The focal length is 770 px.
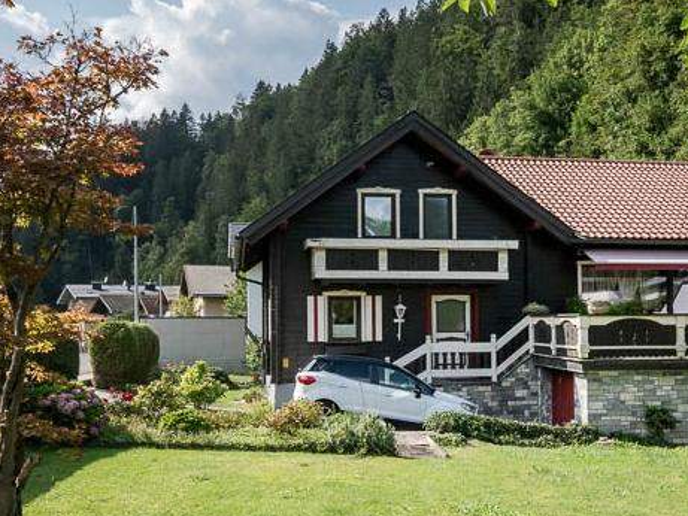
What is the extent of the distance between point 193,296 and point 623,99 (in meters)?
32.9

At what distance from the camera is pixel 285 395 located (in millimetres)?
19931

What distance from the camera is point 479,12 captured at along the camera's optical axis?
14.2 feet

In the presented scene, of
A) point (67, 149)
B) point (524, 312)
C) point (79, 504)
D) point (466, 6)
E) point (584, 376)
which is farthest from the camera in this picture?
point (524, 312)

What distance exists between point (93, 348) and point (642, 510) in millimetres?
21467

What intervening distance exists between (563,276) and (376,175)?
597 cm

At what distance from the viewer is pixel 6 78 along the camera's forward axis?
7.68 m

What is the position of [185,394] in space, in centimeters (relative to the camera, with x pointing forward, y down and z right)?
(1610, 276, -312)

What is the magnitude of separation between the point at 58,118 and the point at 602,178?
19.2 meters

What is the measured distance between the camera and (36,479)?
1075cm

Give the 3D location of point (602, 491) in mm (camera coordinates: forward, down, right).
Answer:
(9978, 3166, 3494)

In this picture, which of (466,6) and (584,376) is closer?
(466,6)

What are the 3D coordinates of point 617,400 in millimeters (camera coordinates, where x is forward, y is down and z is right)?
(16060, 3117, 5961)

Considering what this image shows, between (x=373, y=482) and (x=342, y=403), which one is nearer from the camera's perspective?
(x=373, y=482)

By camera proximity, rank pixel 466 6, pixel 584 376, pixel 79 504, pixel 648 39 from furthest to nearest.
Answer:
pixel 648 39 → pixel 584 376 → pixel 79 504 → pixel 466 6

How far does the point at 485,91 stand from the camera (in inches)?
2526

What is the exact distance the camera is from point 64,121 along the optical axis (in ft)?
25.6

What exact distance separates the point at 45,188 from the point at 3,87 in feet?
3.26

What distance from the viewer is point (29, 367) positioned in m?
8.29

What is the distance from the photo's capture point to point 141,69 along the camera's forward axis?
8.06 metres

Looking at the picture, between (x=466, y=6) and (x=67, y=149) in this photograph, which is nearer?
(x=466, y=6)

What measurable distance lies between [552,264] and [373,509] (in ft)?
44.8

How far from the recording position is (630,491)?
32.8 feet
